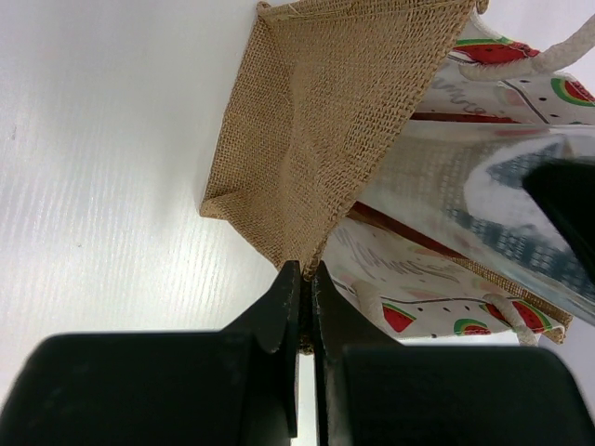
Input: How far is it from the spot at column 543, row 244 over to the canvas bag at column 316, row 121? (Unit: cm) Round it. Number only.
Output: 10
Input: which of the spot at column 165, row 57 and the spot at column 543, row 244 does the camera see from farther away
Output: spot at column 165, row 57
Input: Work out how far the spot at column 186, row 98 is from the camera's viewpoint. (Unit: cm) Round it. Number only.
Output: 22
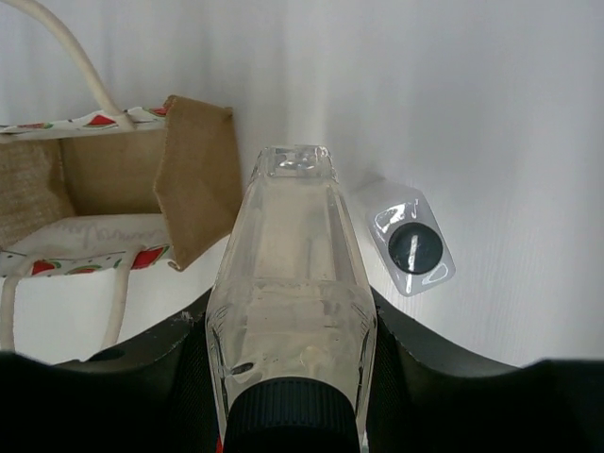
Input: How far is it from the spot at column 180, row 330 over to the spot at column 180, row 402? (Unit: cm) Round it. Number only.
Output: 2
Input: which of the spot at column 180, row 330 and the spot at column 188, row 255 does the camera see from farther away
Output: spot at column 188, row 255
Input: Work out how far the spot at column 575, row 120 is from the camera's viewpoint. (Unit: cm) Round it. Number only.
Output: 40
